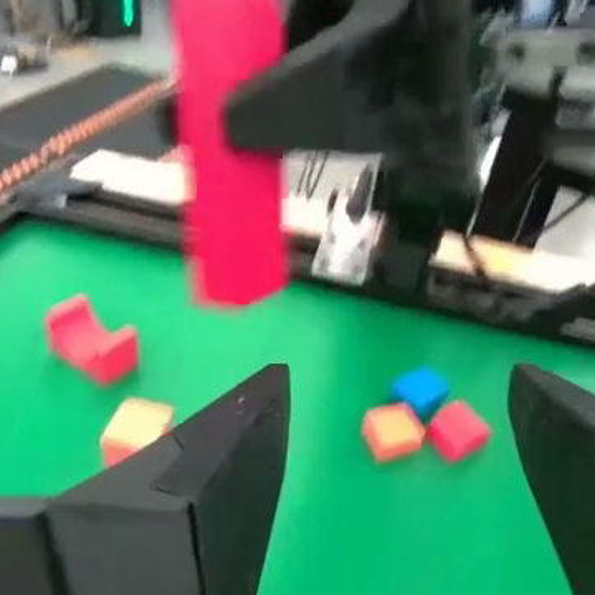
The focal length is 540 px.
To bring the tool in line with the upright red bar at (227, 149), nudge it left.
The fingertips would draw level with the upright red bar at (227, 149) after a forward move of 4.2 centimeters.
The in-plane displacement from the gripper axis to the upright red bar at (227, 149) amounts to 4.0 centimeters to the left and 4.6 centimeters up.
